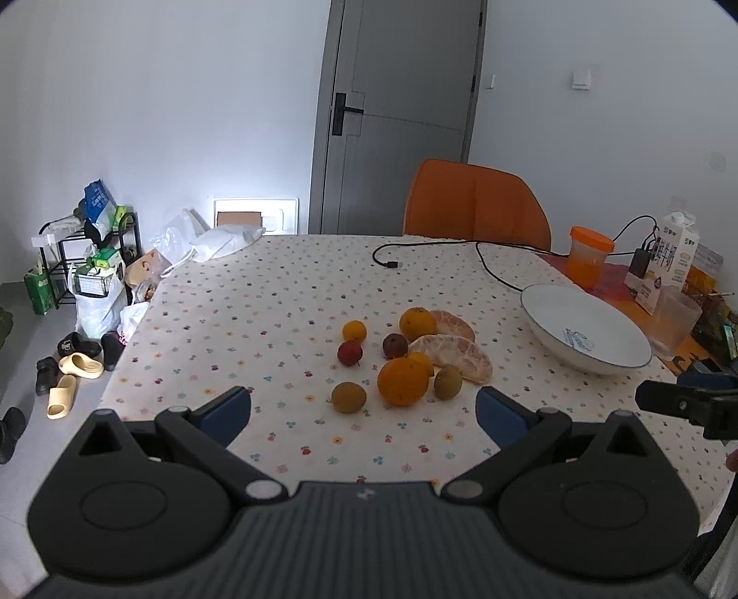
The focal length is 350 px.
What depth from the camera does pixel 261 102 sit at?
1.447 meters

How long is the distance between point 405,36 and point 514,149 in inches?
33.24

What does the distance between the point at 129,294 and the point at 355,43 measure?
1739 mm

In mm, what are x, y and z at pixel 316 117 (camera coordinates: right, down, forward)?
(-248, -970, 1543)

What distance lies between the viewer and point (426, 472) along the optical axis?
0.227 m

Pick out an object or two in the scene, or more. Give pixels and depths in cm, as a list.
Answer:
- orange chair [475,202]: 93.1 cm
- empty white bowl [599,363]: 30.6 cm

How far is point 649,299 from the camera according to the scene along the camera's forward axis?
1.758 feet

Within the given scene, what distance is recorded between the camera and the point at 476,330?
1.336 feet

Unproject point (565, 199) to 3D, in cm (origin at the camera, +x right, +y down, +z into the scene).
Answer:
(78.6, -42.6, 113.6)

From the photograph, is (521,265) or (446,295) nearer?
(446,295)

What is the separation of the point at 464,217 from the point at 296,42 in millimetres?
1305

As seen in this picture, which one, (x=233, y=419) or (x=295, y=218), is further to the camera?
(x=295, y=218)

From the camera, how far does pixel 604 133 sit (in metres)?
0.880

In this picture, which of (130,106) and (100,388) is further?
(130,106)

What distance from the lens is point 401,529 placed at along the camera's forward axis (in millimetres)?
49

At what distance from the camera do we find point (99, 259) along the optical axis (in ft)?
4.214

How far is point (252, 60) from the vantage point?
1315 millimetres

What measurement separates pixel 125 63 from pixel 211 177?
88.4 cm
